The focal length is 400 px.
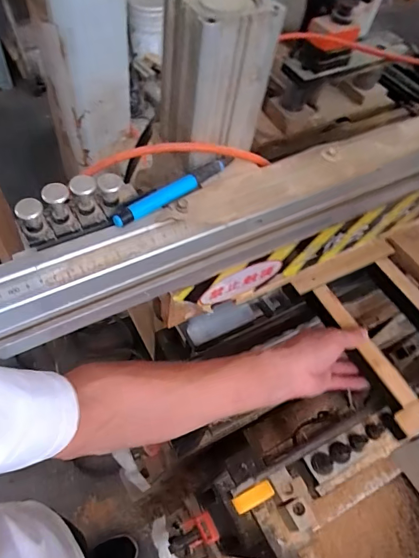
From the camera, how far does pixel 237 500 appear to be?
46.0 centimetres

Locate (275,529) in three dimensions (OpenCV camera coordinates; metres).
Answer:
(0.080, 0.313, 0.506)

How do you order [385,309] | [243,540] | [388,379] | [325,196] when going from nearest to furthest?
[325,196] < [388,379] < [243,540] < [385,309]

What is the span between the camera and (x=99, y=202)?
0.316 m

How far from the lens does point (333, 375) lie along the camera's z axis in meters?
0.552

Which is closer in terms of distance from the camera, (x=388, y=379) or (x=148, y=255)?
(x=148, y=255)

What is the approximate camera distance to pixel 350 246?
1.792 feet

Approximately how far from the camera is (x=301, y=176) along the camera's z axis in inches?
14.56

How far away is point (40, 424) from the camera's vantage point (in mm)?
293

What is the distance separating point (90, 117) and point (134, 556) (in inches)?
50.27

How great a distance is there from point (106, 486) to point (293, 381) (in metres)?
1.142

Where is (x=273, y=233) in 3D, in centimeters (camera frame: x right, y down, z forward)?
(6.1, -4.4, 40.4)

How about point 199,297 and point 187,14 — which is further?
point 199,297

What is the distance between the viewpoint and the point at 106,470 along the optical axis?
1.378m

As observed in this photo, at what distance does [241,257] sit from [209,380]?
137 mm

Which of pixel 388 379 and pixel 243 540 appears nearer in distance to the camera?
pixel 388 379

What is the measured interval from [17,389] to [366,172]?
0.368 meters

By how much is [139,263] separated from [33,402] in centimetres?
13.5

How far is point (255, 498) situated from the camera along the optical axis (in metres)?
0.457

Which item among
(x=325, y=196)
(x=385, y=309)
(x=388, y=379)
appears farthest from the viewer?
(x=385, y=309)

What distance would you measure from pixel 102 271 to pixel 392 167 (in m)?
0.312

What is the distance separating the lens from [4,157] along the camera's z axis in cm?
168.4

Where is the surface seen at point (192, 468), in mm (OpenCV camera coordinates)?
(-59, 632, 1322)
